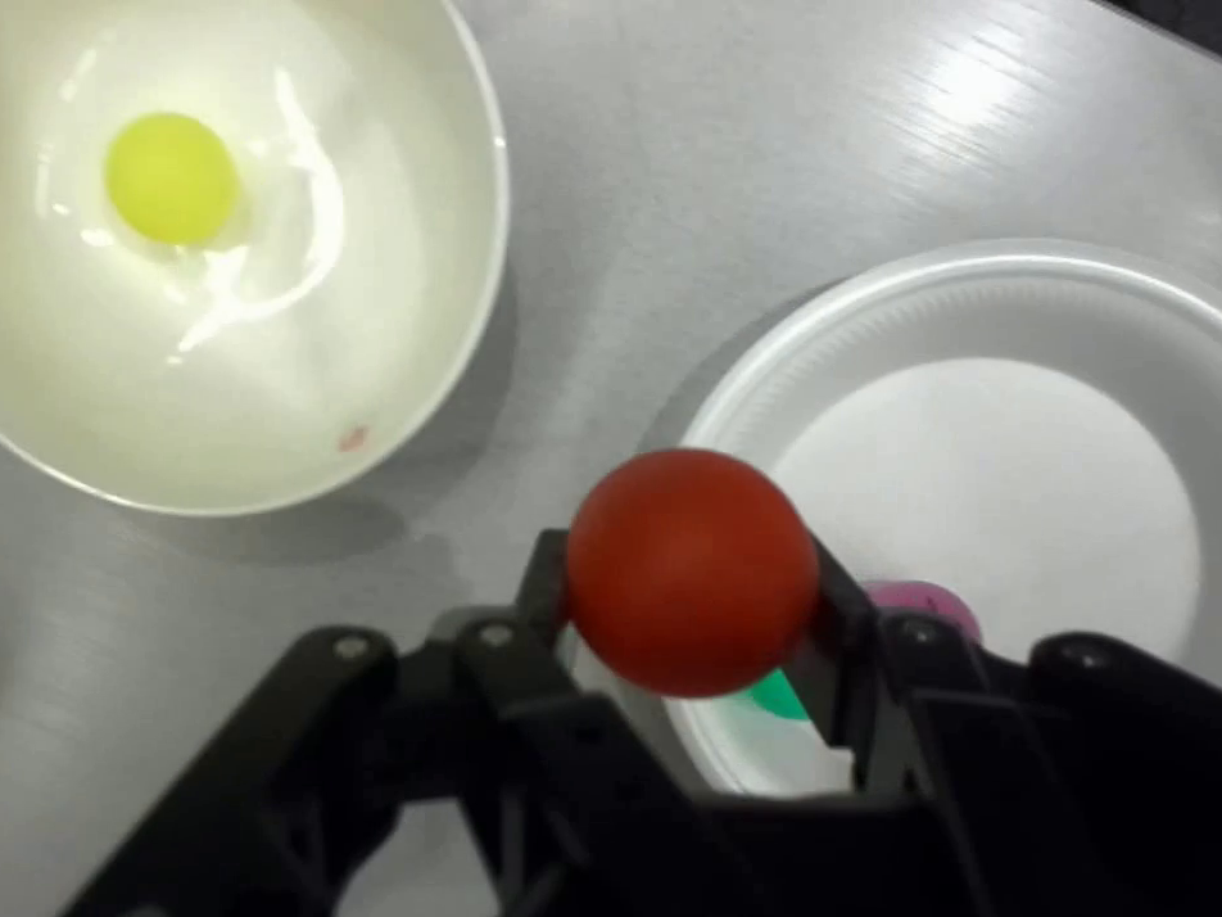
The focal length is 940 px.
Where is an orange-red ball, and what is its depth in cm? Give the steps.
Position in the image: (692, 572)
Edge pixels: (567, 573), (819, 573)
Apparent size = 819 − 567 = 252 px
Physical size ≈ 3.8 cm
Depth = focal length × physical size ÷ apparent size = 940 × 3.8 ÷ 252 = 14.2 cm
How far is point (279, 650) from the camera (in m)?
0.351
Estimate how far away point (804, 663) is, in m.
0.147
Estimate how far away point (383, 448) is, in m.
0.273
